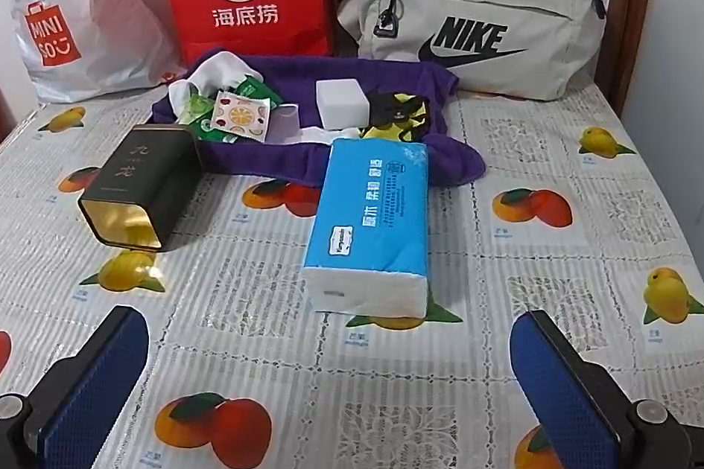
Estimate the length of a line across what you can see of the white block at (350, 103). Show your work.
True size: about 5.6 cm
Edges: (318, 105), (368, 102)
Apparent size = sqrt((368 - 318)^2 + (105 - 102)^2) = 50 px
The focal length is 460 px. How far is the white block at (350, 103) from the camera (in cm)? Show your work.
Distance = focal length * true size / apparent size = 460 * 5.6 / 50 = 51.5 cm
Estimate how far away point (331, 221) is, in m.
0.34
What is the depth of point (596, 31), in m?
0.58
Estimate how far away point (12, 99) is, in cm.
85.6
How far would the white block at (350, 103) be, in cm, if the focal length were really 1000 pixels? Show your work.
Distance = focal length * true size / apparent size = 1000 * 5.6 / 50 = 112.0 cm
